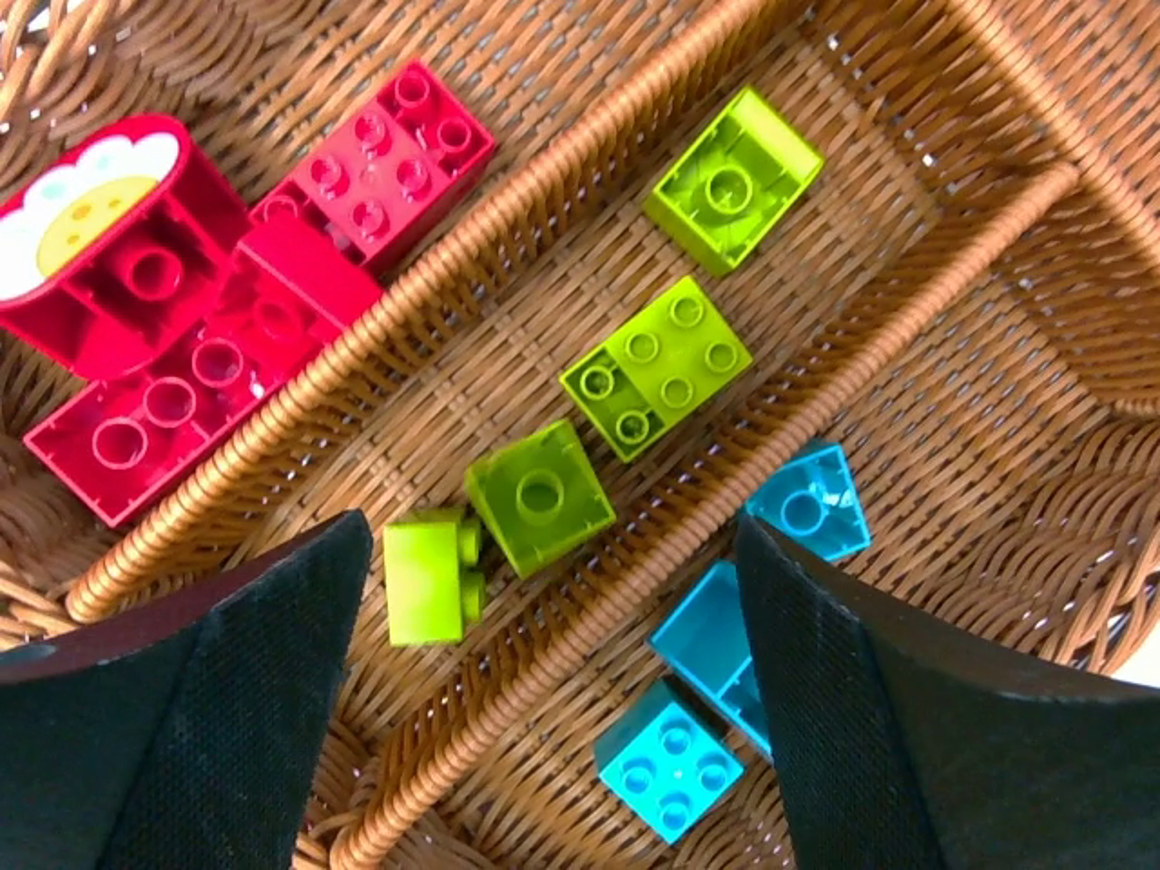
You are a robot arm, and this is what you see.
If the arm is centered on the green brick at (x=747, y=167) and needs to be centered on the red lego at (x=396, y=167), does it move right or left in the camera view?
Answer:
left
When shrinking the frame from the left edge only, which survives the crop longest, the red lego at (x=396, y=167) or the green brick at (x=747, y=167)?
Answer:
the green brick
